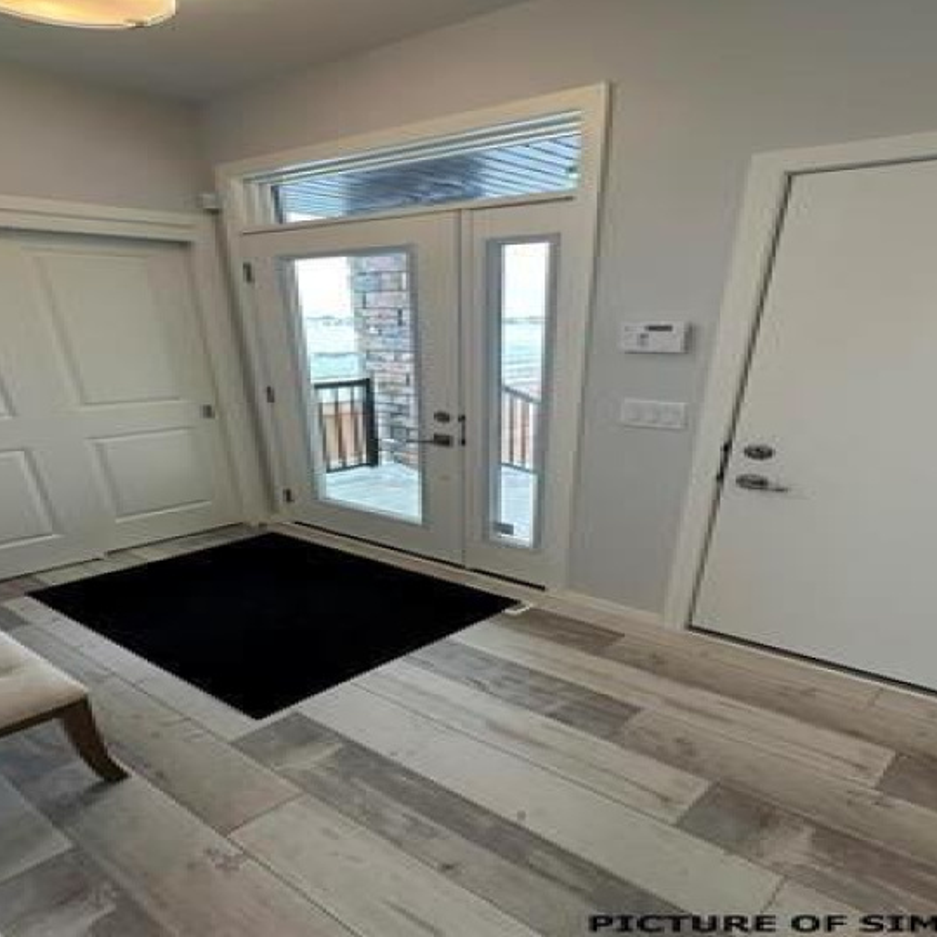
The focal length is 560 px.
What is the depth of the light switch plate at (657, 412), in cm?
221.7
